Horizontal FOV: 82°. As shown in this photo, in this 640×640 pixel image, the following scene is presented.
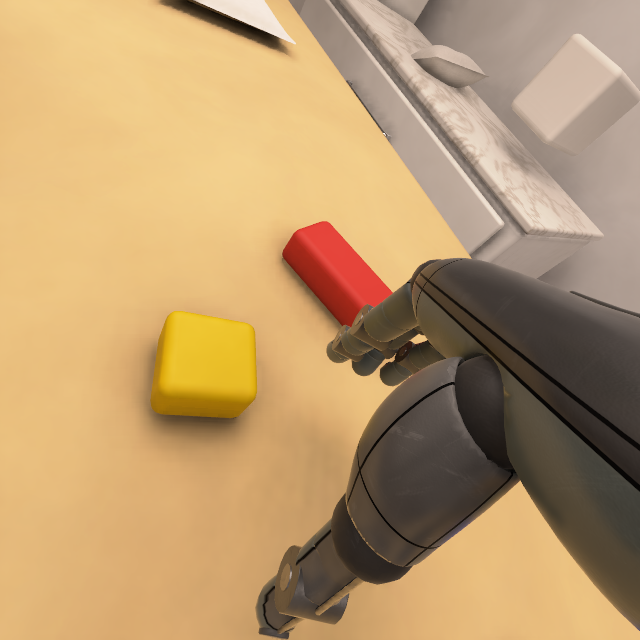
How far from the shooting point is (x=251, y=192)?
0.404 metres

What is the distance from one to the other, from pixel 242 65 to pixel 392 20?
1.435 meters

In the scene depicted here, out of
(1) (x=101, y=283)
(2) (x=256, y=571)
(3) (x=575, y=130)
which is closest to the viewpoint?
(2) (x=256, y=571)

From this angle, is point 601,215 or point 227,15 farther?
point 601,215

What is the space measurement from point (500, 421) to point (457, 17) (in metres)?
2.430

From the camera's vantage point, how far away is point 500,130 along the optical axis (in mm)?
1451

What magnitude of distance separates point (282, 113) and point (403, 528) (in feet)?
1.914

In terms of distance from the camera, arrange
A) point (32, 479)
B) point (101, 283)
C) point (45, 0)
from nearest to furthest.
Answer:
point (32, 479)
point (101, 283)
point (45, 0)

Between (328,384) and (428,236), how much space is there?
0.350 m

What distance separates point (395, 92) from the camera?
4.001 ft

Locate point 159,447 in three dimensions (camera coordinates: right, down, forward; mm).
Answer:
(-97, 77, 223)

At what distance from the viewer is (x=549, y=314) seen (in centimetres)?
7.9

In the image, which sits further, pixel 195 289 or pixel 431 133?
pixel 431 133

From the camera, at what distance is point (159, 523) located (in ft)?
0.663

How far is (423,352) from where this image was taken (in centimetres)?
21.4

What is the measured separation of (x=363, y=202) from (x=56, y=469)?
0.455 metres

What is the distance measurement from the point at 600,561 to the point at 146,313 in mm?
272

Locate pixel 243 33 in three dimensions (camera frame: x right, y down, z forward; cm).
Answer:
(-13.3, -49.6, 63.7)

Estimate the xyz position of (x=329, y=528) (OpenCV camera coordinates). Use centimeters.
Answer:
(0.3, 6.5, 11.5)

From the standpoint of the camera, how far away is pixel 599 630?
1.030 ft

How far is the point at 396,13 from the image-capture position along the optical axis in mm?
1757

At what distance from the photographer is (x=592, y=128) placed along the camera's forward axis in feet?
3.808

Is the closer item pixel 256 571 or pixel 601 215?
pixel 256 571
